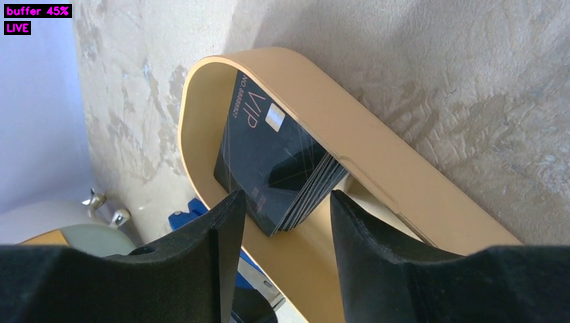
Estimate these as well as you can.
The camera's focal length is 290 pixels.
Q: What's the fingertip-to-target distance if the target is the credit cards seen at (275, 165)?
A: 0.02 m
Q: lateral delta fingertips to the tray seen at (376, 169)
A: 0.03 m right
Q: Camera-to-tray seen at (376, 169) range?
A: 0.10 m
